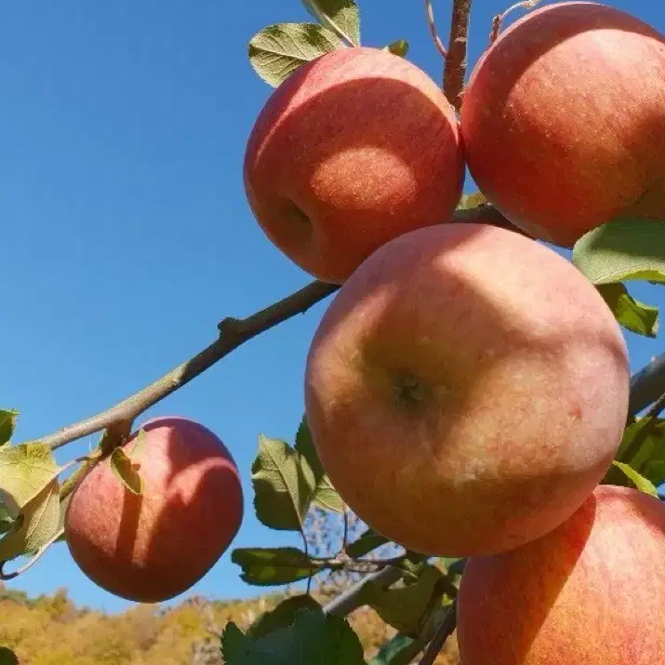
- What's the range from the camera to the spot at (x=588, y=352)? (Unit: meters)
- 0.307 meters
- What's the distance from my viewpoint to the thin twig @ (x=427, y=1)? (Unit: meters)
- 0.418 meters
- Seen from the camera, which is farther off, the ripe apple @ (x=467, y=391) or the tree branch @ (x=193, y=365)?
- the tree branch
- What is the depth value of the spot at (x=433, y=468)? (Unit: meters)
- 0.295 meters
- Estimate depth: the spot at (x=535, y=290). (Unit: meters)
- 0.307 meters
